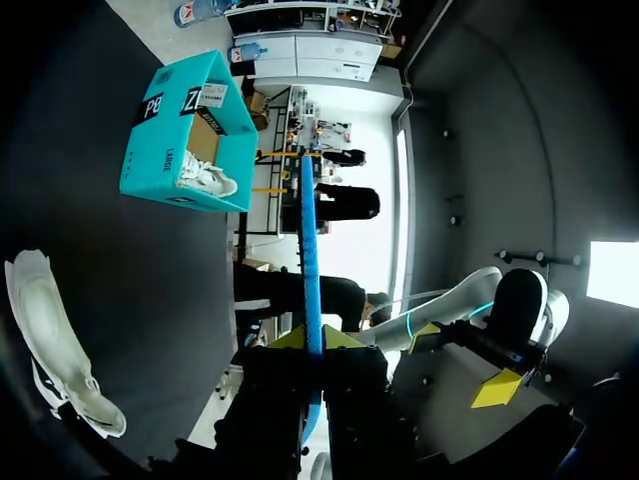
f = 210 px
Q: Could you estimate how far the spot at pixel (264, 81) is from the camera?
A: about 2.43 meters
Q: Tell me the distance from the viewpoint to the spot at pixel (156, 214).
A: about 0.37 meters
Q: What distance is the spot at pixel (224, 404) from the camera at?
A: about 2.12 meters
Q: Hey, which is nearer the camera, the spot at pixel (148, 242) or the spot at pixel (346, 273)?
A: the spot at pixel (148, 242)
Q: Please compute the straight-line distance between the spot at pixel (262, 137) and the spot at pixel (419, 145).
A: about 2.64 meters
Q: Depth estimate for the spot at pixel (419, 145), please.
A: about 2.91 meters
Q: what depth is the spot at pixel (262, 137) at
A: about 3.16 meters
Q: I need the actual distance from the spot at pixel (264, 81) to the spot at pixel (224, 404), not the on-screen one.
A: about 4.76 meters
